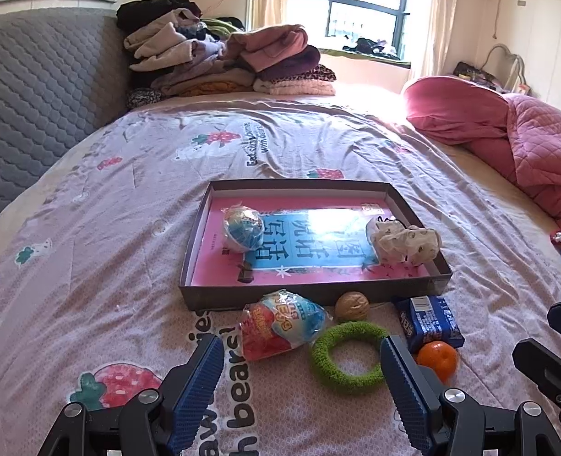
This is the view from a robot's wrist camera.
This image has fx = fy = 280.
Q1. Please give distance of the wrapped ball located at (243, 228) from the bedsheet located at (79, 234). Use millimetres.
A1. About 281 mm

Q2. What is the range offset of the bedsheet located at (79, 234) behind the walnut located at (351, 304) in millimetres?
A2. About 108 mm

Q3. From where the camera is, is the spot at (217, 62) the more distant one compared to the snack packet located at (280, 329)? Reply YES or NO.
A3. YES

